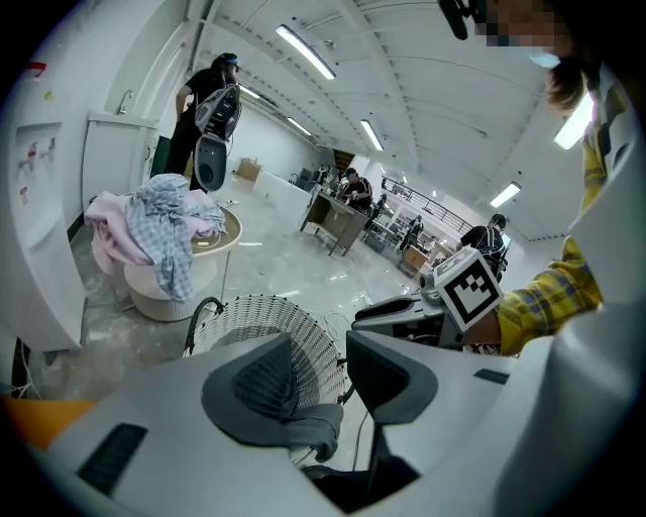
Q1. Which is further off, point 334,228 or the basket at 265,321?
1. the basket at 265,321
2. point 334,228
A1. 2

Q2. Which is further off, point 430,173 or point 186,211?
1. point 430,173
2. point 186,211
A2. 1

Q3. Which is further off, point 256,279 or point 260,201?
1. point 256,279
2. point 260,201
A3. 2

Q4. Which is further off, point 404,336 or point 271,131?
1. point 271,131
2. point 404,336
A4. 1

